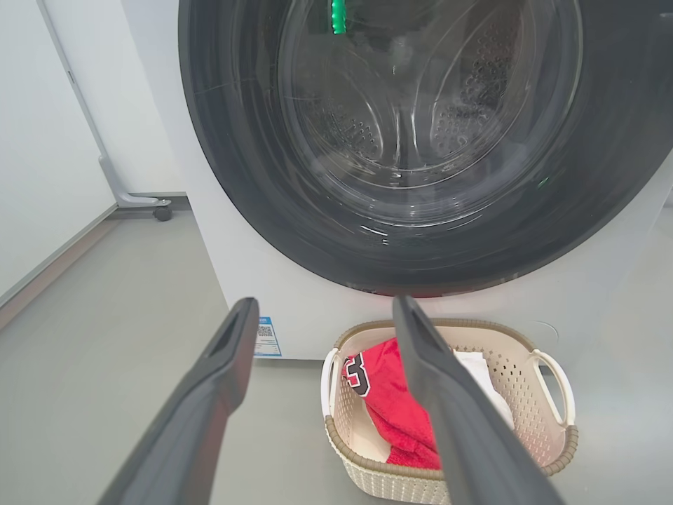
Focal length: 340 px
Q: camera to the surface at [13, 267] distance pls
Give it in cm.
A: approximately 73.8 centimeters
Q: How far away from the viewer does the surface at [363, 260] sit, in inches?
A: approximately 17.1 inches
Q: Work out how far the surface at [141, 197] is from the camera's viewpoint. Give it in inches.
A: approximately 41.8 inches
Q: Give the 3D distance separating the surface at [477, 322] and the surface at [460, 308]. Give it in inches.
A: approximately 1.2 inches
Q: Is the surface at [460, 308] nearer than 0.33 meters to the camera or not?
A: no
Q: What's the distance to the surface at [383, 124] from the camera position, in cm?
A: approximately 42.1 centimeters
